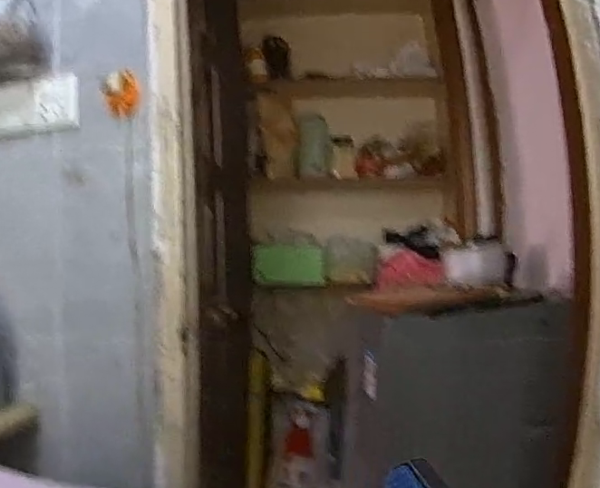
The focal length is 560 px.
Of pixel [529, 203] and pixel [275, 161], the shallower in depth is pixel [529, 203].
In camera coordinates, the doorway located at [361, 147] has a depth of two hundred fourteen centimetres.
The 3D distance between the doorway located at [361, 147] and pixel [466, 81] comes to fifty centimetres.
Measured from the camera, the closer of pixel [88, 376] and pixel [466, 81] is pixel [88, 376].
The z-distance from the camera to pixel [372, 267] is two hundred three centimetres.
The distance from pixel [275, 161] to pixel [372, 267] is fifty-three centimetres.
